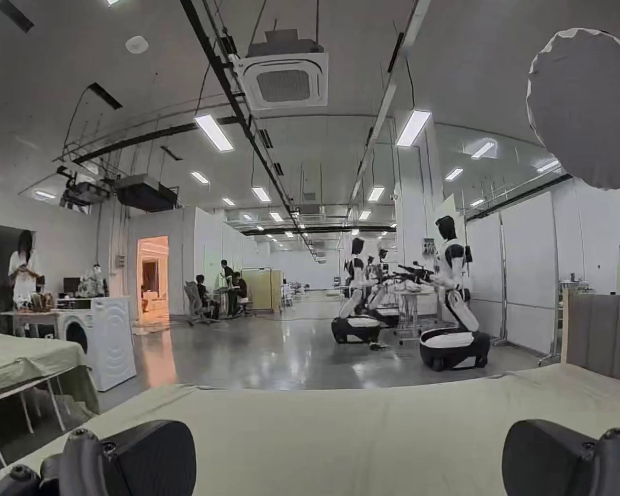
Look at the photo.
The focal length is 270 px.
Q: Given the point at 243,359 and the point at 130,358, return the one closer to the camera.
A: point at 130,358
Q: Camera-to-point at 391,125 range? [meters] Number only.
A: 6.30
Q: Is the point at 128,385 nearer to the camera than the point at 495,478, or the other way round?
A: point at 495,478
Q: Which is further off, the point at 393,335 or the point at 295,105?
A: point at 393,335
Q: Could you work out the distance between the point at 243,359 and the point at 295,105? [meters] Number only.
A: 3.39
